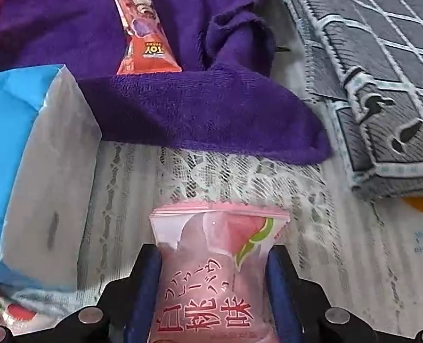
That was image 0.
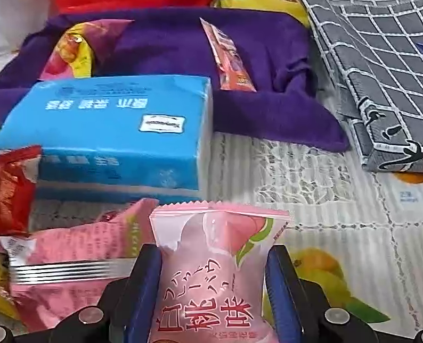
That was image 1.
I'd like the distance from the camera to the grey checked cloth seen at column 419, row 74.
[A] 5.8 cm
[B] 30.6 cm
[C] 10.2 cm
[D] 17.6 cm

[B] 30.6 cm

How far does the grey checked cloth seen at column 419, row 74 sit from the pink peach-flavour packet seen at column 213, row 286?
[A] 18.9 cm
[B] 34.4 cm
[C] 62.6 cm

[B] 34.4 cm

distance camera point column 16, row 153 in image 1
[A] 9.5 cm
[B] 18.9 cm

[B] 18.9 cm

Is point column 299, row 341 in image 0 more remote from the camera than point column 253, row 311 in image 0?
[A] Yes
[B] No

[B] No

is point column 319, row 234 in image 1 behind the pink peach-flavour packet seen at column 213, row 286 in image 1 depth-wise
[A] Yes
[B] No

[A] Yes

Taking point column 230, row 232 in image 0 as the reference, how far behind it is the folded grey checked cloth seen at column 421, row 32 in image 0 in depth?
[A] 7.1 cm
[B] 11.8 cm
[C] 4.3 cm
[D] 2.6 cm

[A] 7.1 cm

